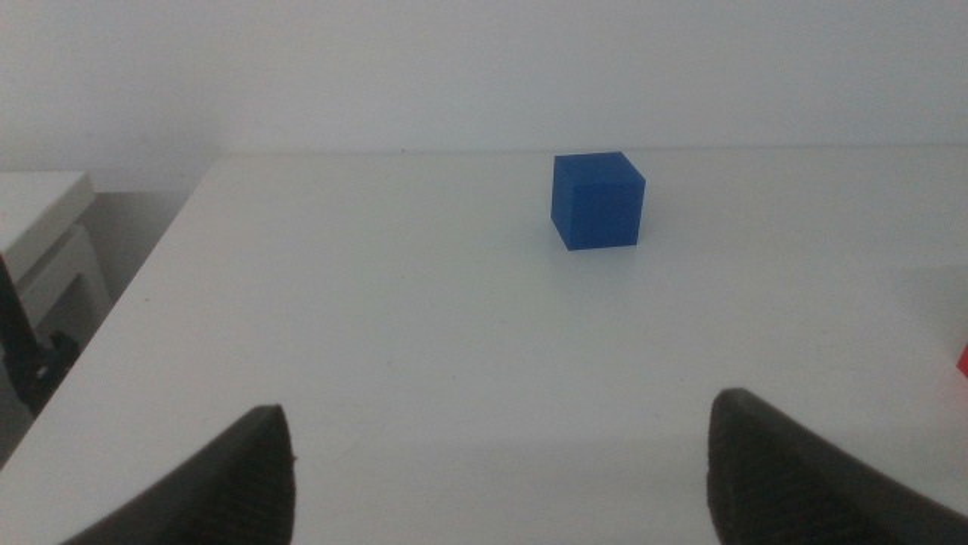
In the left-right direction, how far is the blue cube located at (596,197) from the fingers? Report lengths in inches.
2.9 inches right
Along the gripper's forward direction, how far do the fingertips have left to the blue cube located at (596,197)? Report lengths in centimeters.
34.8 centimeters
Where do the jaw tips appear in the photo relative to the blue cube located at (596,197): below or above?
below
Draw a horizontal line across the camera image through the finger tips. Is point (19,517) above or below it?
below
